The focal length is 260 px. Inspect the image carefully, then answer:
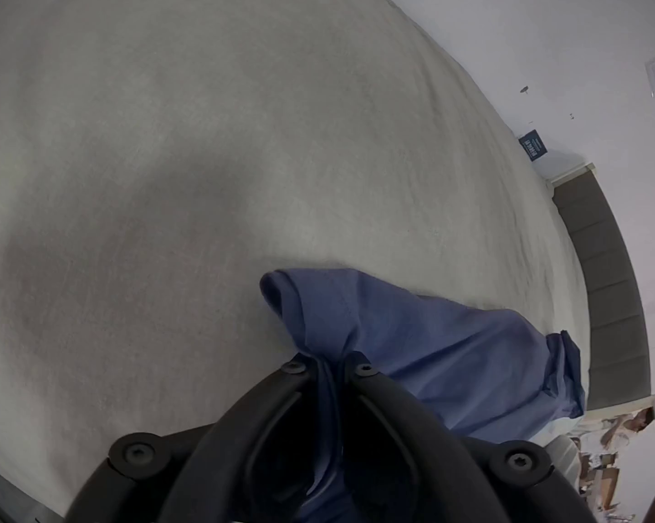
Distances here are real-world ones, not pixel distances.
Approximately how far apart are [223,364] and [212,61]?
0.154 m

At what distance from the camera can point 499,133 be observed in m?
0.551

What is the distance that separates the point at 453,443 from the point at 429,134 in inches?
10.23

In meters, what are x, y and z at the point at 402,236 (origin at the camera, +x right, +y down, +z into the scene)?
(0.047, -0.015, 0.156)

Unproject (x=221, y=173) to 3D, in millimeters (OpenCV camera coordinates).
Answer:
(-45, -36, 100)

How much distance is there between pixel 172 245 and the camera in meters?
0.083

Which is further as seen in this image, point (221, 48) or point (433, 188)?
point (433, 188)

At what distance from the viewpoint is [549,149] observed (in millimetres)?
918

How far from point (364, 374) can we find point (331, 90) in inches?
6.96

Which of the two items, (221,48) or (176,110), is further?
(221,48)

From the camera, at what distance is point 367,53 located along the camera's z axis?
0.695 feet

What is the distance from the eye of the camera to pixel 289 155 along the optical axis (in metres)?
0.123

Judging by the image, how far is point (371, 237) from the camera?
14.0 centimetres

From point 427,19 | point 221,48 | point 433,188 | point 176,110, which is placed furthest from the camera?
point 427,19

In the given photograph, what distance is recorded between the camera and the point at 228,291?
0.092m

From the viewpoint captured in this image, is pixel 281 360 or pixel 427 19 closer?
pixel 281 360

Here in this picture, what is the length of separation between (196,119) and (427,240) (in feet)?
0.519

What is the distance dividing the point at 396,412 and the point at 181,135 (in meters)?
0.131

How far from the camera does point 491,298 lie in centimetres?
21.5

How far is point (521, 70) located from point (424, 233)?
114.2cm

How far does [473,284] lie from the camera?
198 millimetres

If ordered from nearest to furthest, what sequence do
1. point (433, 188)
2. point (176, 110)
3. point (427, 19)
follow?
point (176, 110) → point (433, 188) → point (427, 19)

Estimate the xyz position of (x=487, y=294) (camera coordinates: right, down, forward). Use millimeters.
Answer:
(148, 33, 211)
